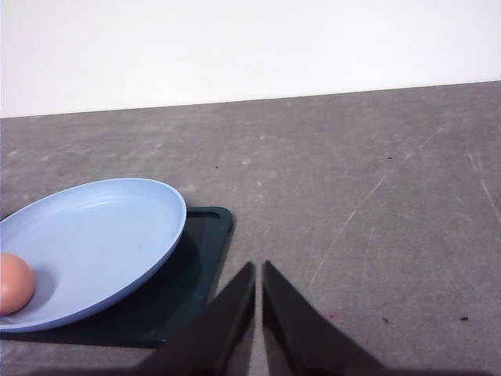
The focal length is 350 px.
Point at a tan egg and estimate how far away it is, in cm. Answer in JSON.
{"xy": [16, 274], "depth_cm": 27.2}
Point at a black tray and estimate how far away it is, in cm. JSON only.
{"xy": [143, 320], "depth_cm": 26.5}
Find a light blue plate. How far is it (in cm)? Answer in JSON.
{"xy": [92, 240], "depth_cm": 34.8}
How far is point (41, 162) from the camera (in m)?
0.54
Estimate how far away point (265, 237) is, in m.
0.34
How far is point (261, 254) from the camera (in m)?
0.32
